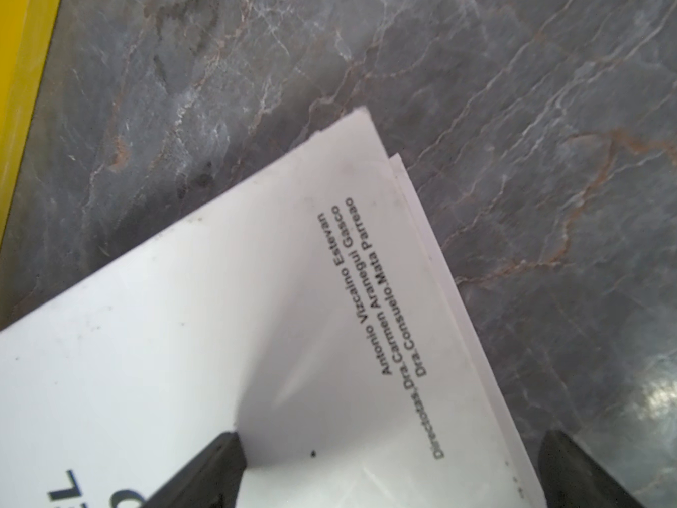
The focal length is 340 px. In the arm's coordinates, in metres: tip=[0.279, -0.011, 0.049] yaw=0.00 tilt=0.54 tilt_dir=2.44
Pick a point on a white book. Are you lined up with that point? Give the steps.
White book: pixel (278, 322)
Going straight down, the gripper lands at: (395, 434)
Offset right in the picture ≈ -0.022 m
Offset up in the picture ≈ 0.036 m
Picture right, in the arm's axes = (cos(yaw), sin(yaw)) = (cos(0.00), sin(0.00)) = (1.000, 0.000)
Picture up, in the arm's axes = (-sin(yaw), cos(yaw)) = (0.000, 1.000)
Move = offset right × picture right + offset up × picture up = -0.022 × (1.000, 0.000) + 0.036 × (0.000, 1.000) = (-0.022, 0.036) m
Goal = tip + move = (0.279, -0.011) + (-0.022, 0.036) = (0.257, 0.025) m
Length of the move = √((-0.022)² + 0.036²) = 0.042 m
Lined up (within 0.02 m)? 0.042 ≥ 0.02, so no
